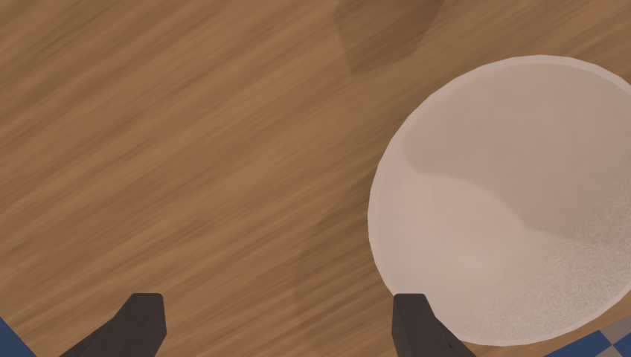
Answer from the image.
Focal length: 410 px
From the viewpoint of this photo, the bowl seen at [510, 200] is 8.5 inches away.
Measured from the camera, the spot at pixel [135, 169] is 8.5 inches away.
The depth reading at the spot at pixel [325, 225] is 8.8 inches.
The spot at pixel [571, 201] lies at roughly 8.2 inches from the camera.
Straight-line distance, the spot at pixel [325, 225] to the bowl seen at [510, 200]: 3.9 inches.
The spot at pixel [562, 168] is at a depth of 8.2 inches.
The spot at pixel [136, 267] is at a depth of 9.0 inches.
